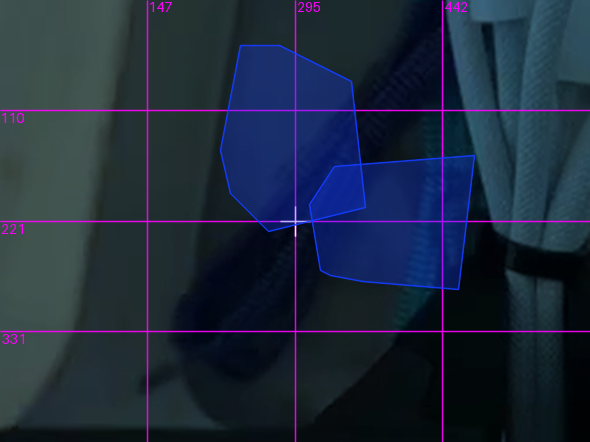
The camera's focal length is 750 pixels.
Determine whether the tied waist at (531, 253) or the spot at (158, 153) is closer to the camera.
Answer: The tied waist at (531, 253) is in front.
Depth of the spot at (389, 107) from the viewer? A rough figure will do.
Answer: Roughly 0.22 meters.
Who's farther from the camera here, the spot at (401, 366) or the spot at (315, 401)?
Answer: The spot at (315, 401), it's more distant.
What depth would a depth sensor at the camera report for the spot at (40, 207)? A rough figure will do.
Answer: It's about 0.26 meters away.
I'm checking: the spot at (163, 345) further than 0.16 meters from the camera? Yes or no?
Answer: yes
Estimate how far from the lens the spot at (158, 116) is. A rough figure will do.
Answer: Roughly 0.25 meters.
